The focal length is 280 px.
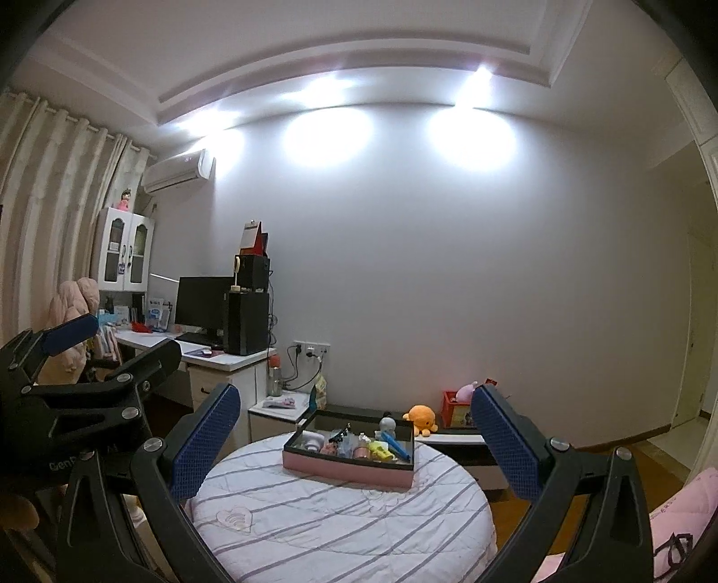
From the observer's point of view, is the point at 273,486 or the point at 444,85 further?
the point at 444,85

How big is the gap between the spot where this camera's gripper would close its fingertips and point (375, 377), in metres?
1.58

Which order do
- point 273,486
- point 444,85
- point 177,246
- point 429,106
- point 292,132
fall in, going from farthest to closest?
point 177,246 → point 292,132 → point 429,106 → point 444,85 → point 273,486

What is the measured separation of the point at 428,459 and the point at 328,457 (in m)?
0.25

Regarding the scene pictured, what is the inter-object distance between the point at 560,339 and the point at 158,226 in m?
3.38

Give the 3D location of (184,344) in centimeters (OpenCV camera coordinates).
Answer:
(-111.2, 24.4, 156.4)

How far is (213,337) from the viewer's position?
1.71m

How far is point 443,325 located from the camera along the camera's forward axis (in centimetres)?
158.2

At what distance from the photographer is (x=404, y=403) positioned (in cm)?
162.1

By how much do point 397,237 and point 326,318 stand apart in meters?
0.66

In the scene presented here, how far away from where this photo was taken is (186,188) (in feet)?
6.49

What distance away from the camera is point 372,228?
166.0 cm

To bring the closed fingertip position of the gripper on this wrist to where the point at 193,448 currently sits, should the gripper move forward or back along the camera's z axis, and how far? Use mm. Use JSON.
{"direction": "back", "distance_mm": 54}

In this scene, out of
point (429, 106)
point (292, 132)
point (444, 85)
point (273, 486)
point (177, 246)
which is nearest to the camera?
point (273, 486)

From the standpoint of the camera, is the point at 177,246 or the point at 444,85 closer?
the point at 444,85

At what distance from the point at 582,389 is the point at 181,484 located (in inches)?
86.04

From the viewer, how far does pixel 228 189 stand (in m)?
1.88

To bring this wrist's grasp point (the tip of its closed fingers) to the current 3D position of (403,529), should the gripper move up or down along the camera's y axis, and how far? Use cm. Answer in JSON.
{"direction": "down", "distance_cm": 32.8}

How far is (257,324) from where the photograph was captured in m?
1.58

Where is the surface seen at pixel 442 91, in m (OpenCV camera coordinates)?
(0.620, -1.511, 1.427)

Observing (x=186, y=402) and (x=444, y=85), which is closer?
(x=444, y=85)

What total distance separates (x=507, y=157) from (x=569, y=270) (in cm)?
87.4

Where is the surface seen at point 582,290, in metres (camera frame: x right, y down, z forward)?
(1.551, -0.116, 1.398)

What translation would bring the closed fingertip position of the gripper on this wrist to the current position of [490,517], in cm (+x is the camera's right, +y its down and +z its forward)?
(24.5, 34.4, 21.6)

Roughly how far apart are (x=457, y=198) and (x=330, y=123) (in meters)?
1.07

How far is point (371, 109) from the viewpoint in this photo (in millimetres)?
1664

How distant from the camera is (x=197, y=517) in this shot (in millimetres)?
300
